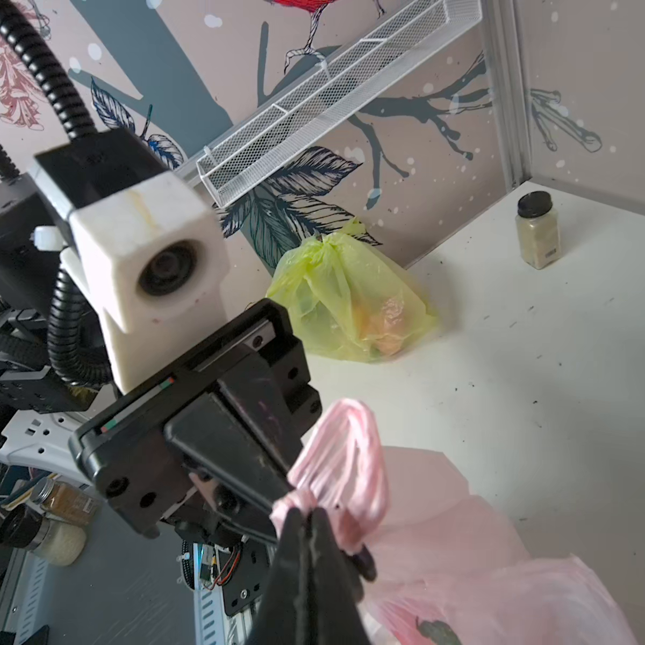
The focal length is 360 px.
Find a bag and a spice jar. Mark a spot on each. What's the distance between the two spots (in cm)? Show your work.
Bag: pixel (360, 312), depth ≈ 57.2 cm
Spice jar: pixel (535, 213), depth ≈ 51.8 cm
Gap in the image plane ≈ 27.5 cm
Depth gap = 57.2 − 51.8 = 5.4 cm
Straight-line distance = √(gap in the image plane² + depth gap²) = √(27.5² + 5.4²) = 28.0 cm
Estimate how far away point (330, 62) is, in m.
0.547
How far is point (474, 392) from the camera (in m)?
0.500
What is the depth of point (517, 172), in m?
0.748
